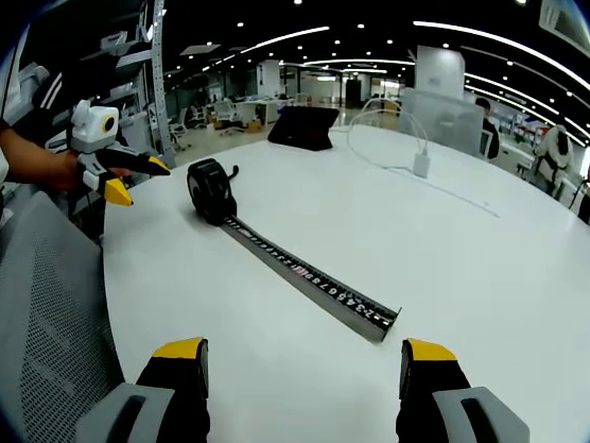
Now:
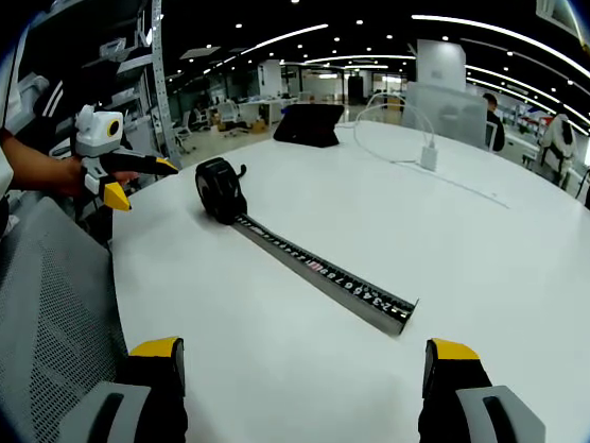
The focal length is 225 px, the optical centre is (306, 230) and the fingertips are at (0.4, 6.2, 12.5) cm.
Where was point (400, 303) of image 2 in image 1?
[383, 310]
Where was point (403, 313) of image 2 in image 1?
[386, 321]
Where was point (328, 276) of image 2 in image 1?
[313, 281]
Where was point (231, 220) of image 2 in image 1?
[221, 221]
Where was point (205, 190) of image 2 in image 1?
[196, 191]
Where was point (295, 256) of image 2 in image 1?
[281, 260]
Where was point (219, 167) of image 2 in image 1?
[210, 168]
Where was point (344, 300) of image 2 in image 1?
[327, 305]
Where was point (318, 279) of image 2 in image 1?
[303, 284]
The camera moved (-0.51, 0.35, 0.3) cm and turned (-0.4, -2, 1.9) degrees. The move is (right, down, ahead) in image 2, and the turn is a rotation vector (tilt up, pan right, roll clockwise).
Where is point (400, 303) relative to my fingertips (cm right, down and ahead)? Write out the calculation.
Match in image 1: (383, 310)
Lens distortion: too large to triangulate
Depth ≈ 16.7 cm
Right of the camera ≈ 7.8 cm
Down from the camera ≈ 6.0 cm
From the fingertips = (right, down, depth) − fingertips = (7.8, 6.0, 16.7) − (0.4, 6.2, 12.5) = (7.4, -0.2, 4.2) cm
Would closing now pinch that exact spot? no
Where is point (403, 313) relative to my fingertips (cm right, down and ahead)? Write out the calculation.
Match in image 1: (386, 321)
Lens distortion: too large to triangulate
Depth ≈ 15.8 cm
Right of the camera ≈ 7.7 cm
Down from the camera ≈ 6.6 cm
From the fingertips = (right, down, depth) − fingertips = (7.7, 6.6, 15.8) − (0.4, 6.2, 12.5) = (7.3, 0.4, 3.3) cm
Would closing now pinch that exact spot? no
